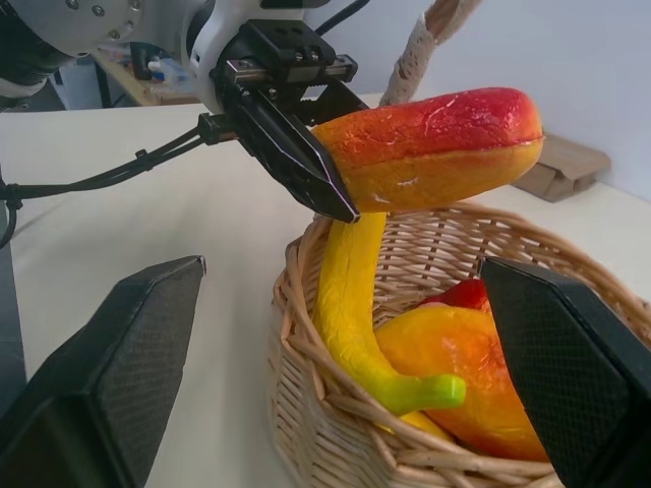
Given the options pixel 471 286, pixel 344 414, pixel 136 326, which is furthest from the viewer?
pixel 471 286

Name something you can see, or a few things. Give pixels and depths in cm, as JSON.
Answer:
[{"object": "banana", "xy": [352, 324], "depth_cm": 19.0}]

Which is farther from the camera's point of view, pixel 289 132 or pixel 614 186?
pixel 614 186

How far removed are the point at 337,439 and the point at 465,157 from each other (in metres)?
0.11

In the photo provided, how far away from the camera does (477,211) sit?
0.27 metres

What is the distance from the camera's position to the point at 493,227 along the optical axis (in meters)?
0.27

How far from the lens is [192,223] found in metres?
0.37

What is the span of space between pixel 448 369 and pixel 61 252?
303 millimetres

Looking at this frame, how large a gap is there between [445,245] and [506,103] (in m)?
0.16

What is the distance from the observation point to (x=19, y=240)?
319 millimetres

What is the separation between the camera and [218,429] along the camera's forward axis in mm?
220

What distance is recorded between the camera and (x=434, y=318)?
0.631 ft

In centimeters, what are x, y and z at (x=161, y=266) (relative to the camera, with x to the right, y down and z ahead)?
(-3.4, 0.5, 8.5)

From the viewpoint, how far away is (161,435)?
0.07 meters

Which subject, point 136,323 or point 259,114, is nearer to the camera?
point 136,323

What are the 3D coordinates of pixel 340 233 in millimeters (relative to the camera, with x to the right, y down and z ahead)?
(10, -5, 206)

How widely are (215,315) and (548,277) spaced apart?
9.64 inches

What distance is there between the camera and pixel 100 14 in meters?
0.19
